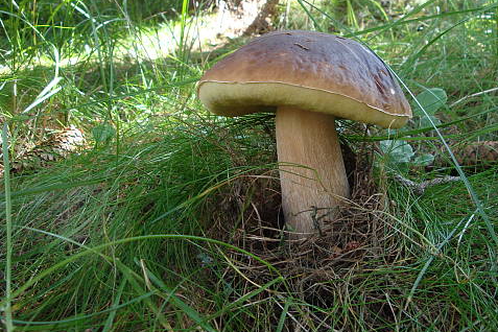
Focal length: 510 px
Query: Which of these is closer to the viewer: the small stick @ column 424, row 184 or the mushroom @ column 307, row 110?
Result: The mushroom.
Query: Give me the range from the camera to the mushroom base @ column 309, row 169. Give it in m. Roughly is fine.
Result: 0.38 meters.
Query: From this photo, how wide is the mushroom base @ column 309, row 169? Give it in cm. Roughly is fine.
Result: 5 centimeters.
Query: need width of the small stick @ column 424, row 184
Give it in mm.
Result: 10 millimeters.
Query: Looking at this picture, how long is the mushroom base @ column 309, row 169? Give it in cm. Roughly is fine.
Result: 9 centimeters.
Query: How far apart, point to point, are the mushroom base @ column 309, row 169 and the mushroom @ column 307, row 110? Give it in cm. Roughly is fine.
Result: 5 centimeters.
